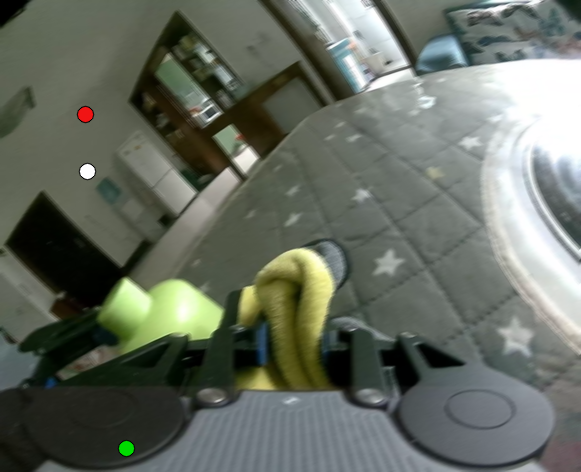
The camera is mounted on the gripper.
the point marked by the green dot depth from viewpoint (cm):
3.4
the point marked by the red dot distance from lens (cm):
280.2
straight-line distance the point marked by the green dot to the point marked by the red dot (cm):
463.0
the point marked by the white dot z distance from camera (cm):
304.6
